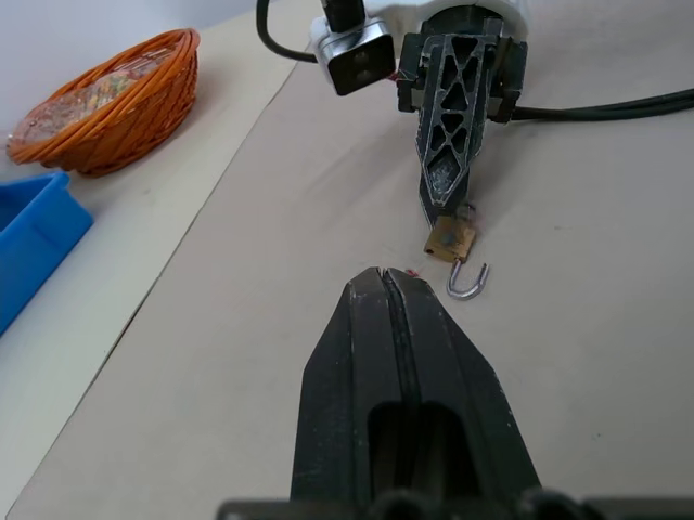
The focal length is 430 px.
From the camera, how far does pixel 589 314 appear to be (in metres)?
0.183

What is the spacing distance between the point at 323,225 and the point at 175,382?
5.40 inches

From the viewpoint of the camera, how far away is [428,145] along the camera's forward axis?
0.207 m

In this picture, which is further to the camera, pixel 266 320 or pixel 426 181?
pixel 266 320

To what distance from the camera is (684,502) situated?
64 millimetres

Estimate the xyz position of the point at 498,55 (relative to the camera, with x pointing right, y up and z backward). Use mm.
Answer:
(72, 99, -201)

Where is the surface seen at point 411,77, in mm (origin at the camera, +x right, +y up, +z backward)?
(34, 97, -222)

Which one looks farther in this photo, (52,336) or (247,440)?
(52,336)

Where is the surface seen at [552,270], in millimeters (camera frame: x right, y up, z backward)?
(98, -4, -202)

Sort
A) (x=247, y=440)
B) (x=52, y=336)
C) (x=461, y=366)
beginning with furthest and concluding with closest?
(x=52, y=336), (x=247, y=440), (x=461, y=366)

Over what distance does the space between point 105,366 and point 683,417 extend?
321 millimetres

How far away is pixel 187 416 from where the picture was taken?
237mm

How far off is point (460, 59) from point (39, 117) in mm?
561

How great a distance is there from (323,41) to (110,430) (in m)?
0.258

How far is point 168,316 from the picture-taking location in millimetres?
301

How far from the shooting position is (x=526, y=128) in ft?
0.880

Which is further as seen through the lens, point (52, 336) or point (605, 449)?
point (52, 336)

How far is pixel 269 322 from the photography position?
0.258 metres

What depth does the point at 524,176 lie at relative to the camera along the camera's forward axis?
0.803ft

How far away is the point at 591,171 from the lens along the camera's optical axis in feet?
0.744

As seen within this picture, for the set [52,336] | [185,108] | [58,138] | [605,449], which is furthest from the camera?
[185,108]

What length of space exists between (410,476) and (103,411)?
0.267 meters

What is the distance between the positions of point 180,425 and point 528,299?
194 millimetres
